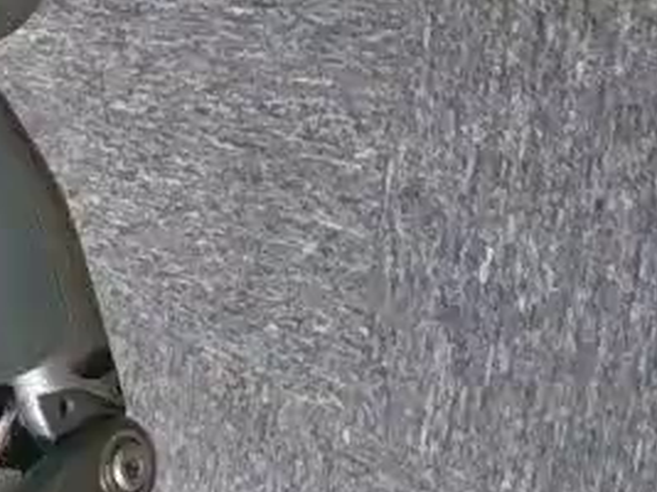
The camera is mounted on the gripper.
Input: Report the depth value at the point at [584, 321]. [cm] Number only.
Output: 64.1
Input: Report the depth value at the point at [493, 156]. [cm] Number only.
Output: 66.0
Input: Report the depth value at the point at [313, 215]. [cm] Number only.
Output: 74.5
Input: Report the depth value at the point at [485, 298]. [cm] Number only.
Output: 67.6
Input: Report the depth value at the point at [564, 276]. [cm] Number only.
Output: 64.4
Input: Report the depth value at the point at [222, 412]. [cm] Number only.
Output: 82.6
